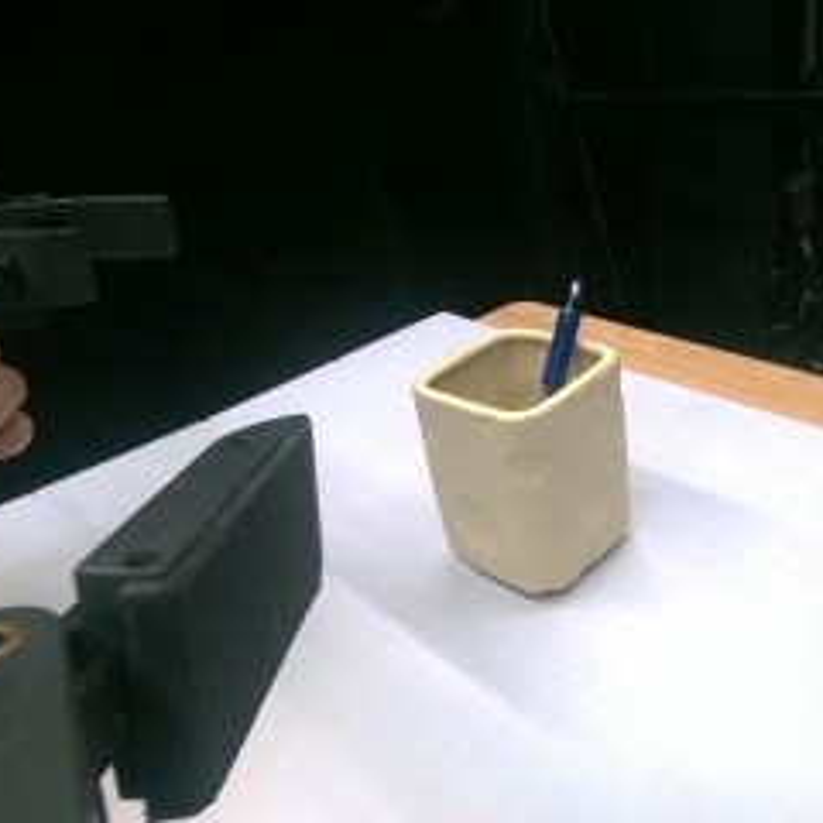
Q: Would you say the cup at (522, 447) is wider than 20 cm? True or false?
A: False.
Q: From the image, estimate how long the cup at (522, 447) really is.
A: 13.6 cm.
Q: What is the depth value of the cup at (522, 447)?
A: 32.3 cm.
